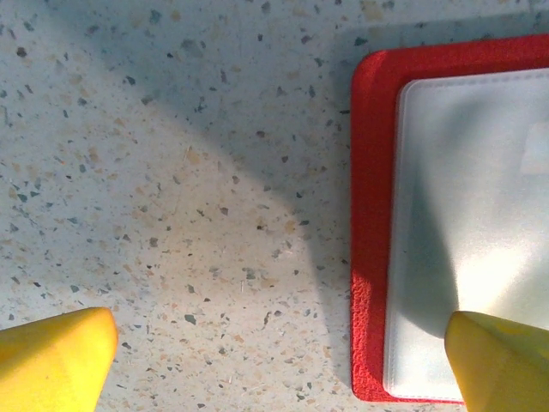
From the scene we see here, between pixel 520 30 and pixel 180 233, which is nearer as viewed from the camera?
pixel 520 30

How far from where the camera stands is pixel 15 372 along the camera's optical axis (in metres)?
0.061

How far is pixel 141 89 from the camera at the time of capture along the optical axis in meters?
0.081

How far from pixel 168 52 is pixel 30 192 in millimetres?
59

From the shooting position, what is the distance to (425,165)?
82 millimetres

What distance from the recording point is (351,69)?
75 mm

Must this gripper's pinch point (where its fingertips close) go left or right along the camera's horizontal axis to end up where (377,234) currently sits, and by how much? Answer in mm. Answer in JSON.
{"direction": "right", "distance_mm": 26}

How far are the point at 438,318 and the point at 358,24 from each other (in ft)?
0.271

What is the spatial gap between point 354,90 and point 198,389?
11.2cm

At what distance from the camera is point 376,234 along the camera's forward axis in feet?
0.289

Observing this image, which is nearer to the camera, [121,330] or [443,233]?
[443,233]

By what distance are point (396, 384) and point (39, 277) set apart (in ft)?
0.399

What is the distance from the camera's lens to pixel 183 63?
3.08 inches

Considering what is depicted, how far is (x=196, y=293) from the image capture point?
103mm

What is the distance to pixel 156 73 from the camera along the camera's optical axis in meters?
0.080

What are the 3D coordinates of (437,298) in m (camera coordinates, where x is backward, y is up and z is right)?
(-0.095, -0.027, 0.047)

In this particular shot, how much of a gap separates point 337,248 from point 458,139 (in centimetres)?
4.0

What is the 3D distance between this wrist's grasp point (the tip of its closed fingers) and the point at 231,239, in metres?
0.028

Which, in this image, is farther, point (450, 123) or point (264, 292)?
point (264, 292)

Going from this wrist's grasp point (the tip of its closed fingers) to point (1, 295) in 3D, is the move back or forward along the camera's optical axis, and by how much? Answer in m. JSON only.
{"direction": "forward", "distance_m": 0.019}

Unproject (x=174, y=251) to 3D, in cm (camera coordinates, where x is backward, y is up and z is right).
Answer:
(-9.8, -1.3, -2.9)

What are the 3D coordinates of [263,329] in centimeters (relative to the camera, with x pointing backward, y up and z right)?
(-10.6, -3.9, -0.3)

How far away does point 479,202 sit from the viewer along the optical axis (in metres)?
0.084

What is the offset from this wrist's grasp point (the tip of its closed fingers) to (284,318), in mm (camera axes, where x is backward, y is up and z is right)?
(-10, -1, 2)

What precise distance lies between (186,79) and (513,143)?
79 millimetres
